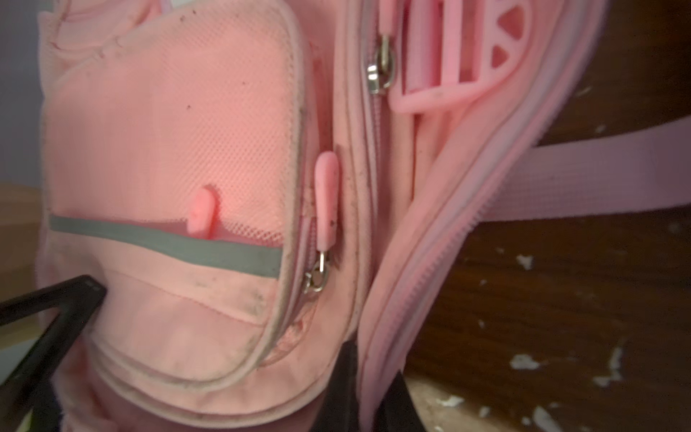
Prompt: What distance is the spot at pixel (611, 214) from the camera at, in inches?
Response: About 3.3 in.

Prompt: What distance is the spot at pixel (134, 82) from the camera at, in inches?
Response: About 4.8 in.

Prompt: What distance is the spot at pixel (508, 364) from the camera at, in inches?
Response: About 4.1 in.

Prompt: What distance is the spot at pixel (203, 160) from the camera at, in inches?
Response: About 4.0 in.

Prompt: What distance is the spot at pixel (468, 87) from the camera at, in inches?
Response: About 2.8 in.

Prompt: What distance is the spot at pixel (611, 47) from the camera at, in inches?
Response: About 3.0 in.

